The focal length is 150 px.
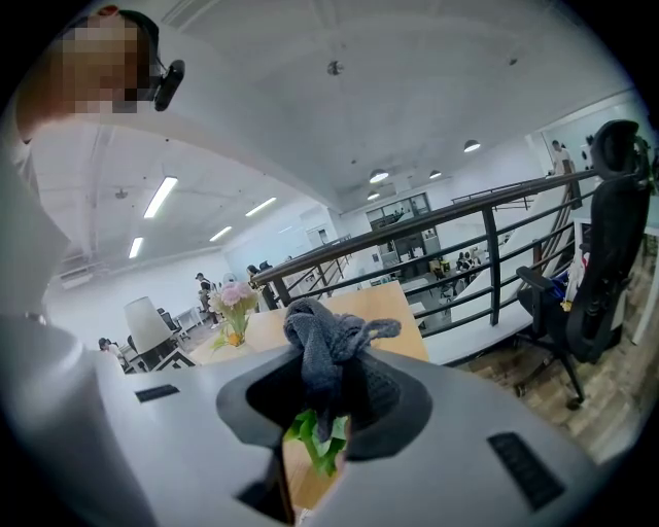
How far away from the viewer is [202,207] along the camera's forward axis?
355.3 centimetres

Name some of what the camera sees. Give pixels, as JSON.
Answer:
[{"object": "cloth", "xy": [324, 345]}]

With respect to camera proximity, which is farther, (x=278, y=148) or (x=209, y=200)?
(x=209, y=200)

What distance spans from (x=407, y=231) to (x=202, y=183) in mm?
4253

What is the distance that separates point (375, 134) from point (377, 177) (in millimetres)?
1176

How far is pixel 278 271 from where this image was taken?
976 millimetres

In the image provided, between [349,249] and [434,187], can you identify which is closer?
[349,249]

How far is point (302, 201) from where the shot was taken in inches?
200.35

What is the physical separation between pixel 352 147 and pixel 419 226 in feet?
13.350

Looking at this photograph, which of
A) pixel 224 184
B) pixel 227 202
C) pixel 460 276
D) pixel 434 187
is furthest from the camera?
pixel 434 187

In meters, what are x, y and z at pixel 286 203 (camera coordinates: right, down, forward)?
(-1.480, -2.259, 5.194)

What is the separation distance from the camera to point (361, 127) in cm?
279.0

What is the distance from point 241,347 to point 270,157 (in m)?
1.885

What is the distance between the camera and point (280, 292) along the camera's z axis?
1.029 m

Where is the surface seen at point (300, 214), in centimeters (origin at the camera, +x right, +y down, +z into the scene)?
(-98.1, -181.0, 517.6)

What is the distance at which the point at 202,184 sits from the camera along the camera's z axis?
278.3 cm

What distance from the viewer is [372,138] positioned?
10.763ft

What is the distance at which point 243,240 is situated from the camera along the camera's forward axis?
5748 mm
